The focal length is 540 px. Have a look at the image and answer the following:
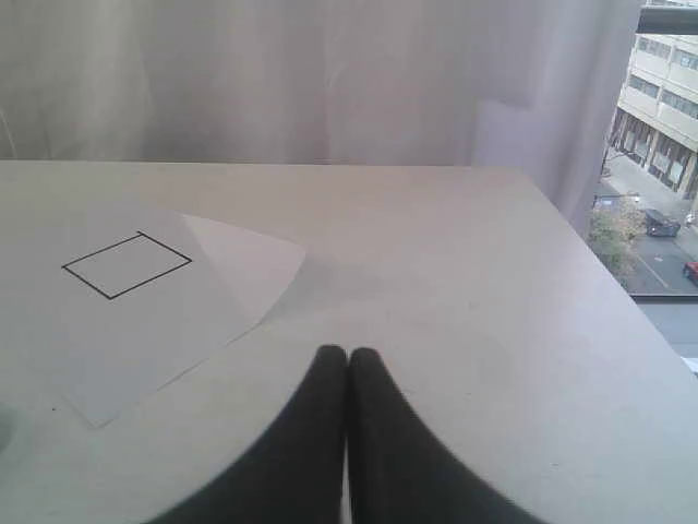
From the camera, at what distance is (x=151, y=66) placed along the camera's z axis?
0.73 meters

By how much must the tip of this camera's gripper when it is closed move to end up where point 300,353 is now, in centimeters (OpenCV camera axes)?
(-3.4, 5.2, 27.6)

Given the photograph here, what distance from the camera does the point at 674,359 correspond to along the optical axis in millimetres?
385

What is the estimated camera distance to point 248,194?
652mm

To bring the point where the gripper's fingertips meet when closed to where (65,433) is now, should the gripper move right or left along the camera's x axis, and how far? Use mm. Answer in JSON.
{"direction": "left", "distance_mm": 173}

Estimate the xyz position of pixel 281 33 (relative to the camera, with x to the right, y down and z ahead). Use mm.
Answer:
(-84, -264, 694)

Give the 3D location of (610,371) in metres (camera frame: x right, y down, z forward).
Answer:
(0.181, 0.092, 0.374)

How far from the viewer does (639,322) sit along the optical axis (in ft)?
1.38

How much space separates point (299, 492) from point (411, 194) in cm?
59.6

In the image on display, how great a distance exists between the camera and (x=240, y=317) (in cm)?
43.7

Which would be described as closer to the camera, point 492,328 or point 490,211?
point 492,328

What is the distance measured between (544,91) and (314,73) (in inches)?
12.24

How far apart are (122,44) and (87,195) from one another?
0.700 ft

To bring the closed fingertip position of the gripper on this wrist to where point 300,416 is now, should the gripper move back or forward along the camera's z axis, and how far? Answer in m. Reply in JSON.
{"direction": "back", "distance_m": 0.041}

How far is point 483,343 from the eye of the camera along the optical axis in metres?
0.40

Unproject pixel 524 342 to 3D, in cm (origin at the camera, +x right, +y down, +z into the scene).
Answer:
(13.2, 7.7, 40.3)

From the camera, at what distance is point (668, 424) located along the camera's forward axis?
333mm

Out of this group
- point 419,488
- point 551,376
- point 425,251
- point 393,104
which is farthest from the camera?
point 393,104

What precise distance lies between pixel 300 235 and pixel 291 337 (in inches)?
6.55

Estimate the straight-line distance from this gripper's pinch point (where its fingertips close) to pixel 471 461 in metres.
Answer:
0.22

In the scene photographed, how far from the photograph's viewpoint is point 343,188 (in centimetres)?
66.5

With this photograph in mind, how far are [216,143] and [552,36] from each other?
47.5 cm

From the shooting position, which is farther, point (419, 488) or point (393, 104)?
point (393, 104)

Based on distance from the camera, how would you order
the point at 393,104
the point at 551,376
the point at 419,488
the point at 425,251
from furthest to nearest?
the point at 393,104
the point at 425,251
the point at 551,376
the point at 419,488

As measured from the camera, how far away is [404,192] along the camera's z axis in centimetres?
65.2

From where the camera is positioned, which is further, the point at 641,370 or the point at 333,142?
the point at 333,142

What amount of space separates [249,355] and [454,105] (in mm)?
490
